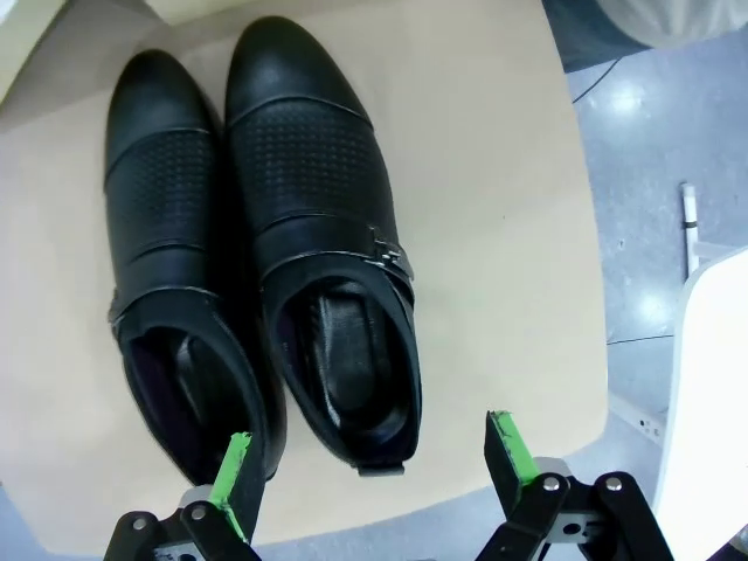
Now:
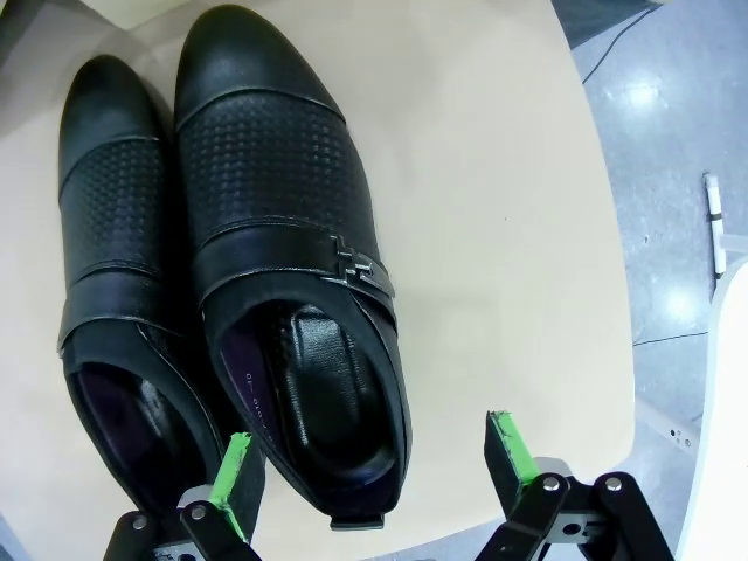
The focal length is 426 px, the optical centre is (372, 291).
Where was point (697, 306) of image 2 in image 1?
[668, 310]
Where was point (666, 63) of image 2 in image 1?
[651, 75]
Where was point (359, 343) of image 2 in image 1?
[389, 317]
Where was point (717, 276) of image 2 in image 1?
[685, 280]
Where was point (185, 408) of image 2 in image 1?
[238, 369]
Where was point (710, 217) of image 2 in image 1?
[684, 225]
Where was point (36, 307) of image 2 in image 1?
[65, 282]
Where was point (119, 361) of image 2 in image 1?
[187, 326]
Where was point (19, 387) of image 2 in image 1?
[39, 359]
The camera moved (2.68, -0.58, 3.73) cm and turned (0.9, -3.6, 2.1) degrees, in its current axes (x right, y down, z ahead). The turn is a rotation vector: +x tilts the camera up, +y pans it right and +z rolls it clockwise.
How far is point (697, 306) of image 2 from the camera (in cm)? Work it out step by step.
Match in image 1: (668, 310)
Lens distortion: too large to triangulate
Estimated depth ≈ 125.0 cm
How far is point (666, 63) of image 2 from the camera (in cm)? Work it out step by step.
Match in image 1: (651, 75)
Lens distortion: too large to triangulate
Estimated depth ≈ 109.0 cm
